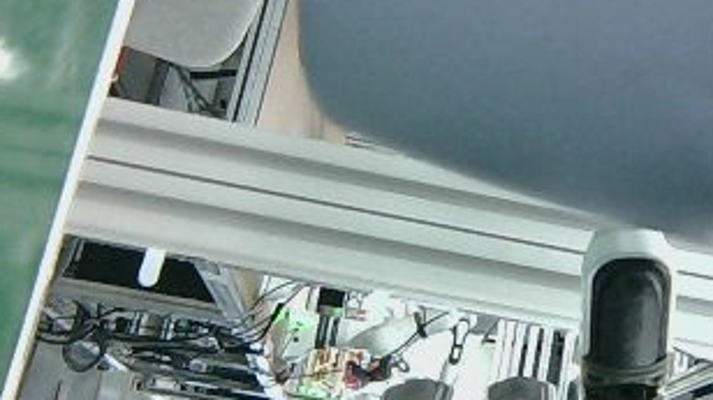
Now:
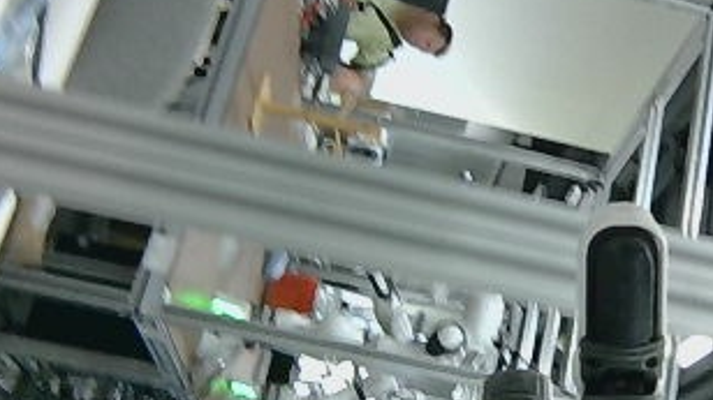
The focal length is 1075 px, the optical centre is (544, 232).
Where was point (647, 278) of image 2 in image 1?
moved
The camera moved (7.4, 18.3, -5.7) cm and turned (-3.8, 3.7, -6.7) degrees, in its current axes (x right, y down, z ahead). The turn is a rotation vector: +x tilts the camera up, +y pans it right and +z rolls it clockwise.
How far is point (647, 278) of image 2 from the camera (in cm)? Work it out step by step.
In image 1: it moved, so can't triangulate
Estimated depth: about 22.3 cm
